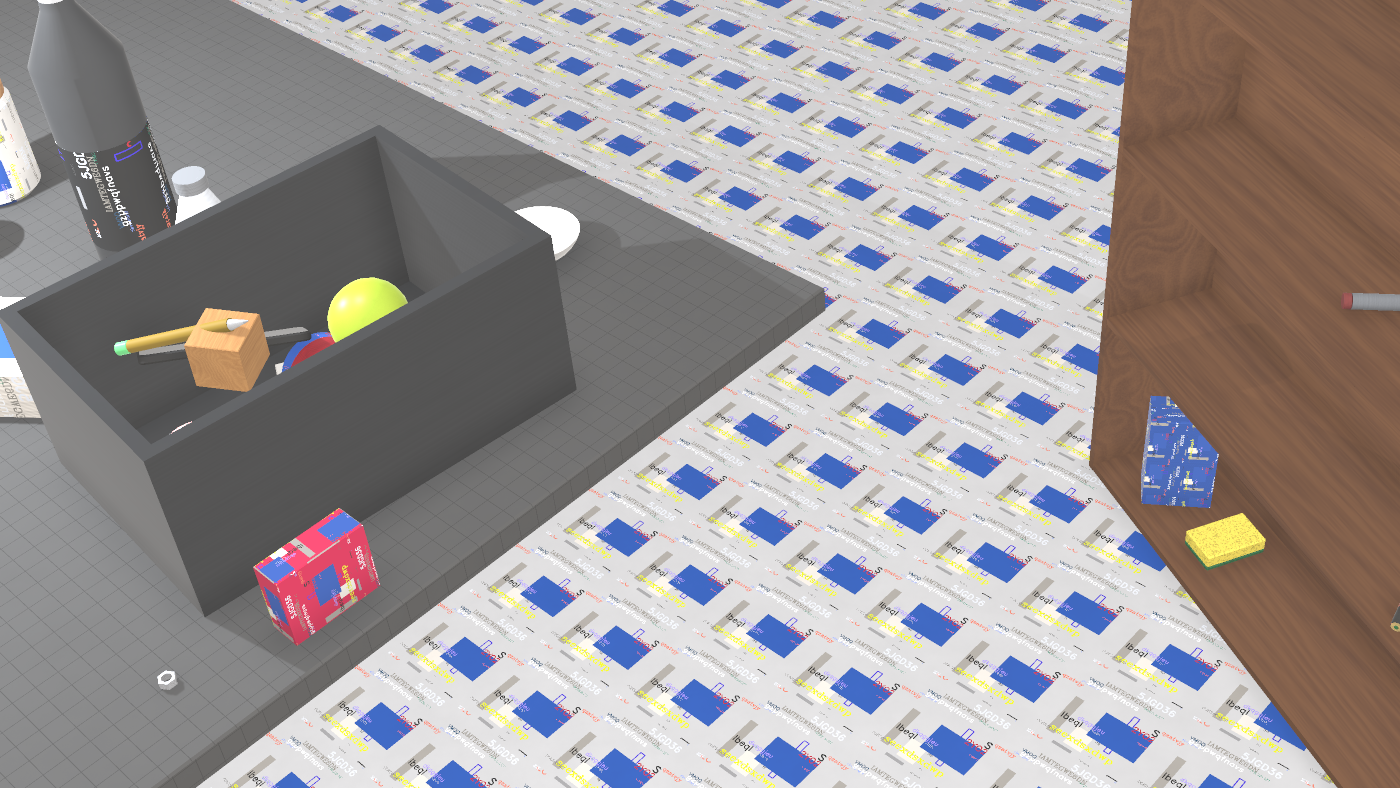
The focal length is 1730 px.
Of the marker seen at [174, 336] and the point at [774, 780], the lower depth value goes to the marker seen at [174, 336].
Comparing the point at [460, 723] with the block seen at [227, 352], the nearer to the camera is the block seen at [227, 352].
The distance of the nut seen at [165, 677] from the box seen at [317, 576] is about 0.14m.
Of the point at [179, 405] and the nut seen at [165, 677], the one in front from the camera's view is the nut seen at [165, 677].
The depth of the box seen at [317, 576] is 1.33m.
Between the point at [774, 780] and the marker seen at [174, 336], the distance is 1.10m.
